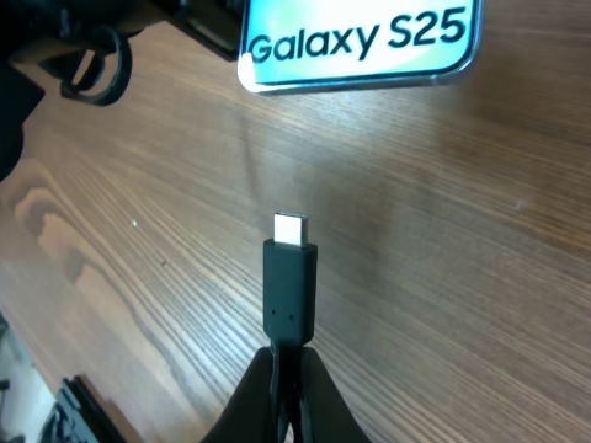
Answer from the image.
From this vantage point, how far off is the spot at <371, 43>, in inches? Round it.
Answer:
about 4 inches
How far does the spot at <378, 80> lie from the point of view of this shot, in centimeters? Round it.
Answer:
about 11 centimeters
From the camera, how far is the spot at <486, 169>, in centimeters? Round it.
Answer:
about 24 centimeters
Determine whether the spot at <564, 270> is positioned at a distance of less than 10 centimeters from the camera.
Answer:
no
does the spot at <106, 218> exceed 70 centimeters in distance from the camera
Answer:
no
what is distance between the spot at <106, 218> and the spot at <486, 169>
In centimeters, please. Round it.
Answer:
about 40 centimeters
